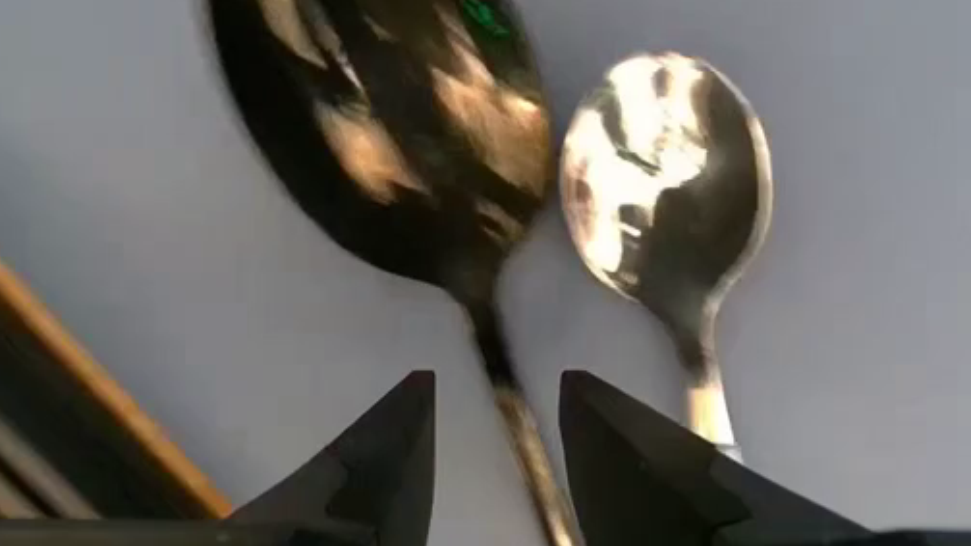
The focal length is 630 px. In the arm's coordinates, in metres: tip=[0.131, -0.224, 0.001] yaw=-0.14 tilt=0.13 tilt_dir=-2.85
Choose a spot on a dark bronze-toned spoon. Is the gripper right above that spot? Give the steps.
Dark bronze-toned spoon: at (392, 107)
Where the gripper would land: (496, 388)
Error right in the picture: about -0.015 m
Error up in the picture: about 0.050 m
Picture right, in the arm's axes = (cos(yaw), sin(yaw)) = (cos(-0.14), sin(-0.14)) = (0.990, -0.140)
Picture up, in the arm's axes = (-sin(yaw), cos(yaw)) = (0.140, 0.990)
Move = error right * picture right + error up * picture up = -0.015 * (0.990, -0.140) + 0.050 * (0.140, 0.990) = (-0.008, 0.052) m
Goal = tip + move = (0.131, -0.224) + (-0.008, 0.052) = (0.123, -0.172) m
Distance to move = sqrt((-0.008)^2 + 0.052^2) = 0.053 m
Lined up (within 0.02 m)? 0.053 >= 0.02, so no
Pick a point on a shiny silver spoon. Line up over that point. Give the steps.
Shiny silver spoon: at (663, 176)
Where the gripper would land: (496, 388)
Error right in the picture: about 0.024 m
Error up in the picture: about 0.040 m
Picture right, in the arm's axes = (cos(yaw), sin(yaw)) = (cos(-0.14), sin(-0.14)) = (0.990, -0.140)
Picture up, in the arm's axes = (-sin(yaw), cos(yaw)) = (0.140, 0.990)
Move = error right * picture right + error up * picture up = 0.024 * (0.990, -0.140) + 0.040 * (0.140, 0.990) = (0.029, 0.036) m
Goal = tip + move = (0.131, -0.224) + (0.029, 0.036) = (0.160, -0.188) m
Distance to move = sqrt(0.029^2 + 0.036^2) = 0.046 m
Lined up to begin with (within 0.02 m)? 0.046 >= 0.02, so no
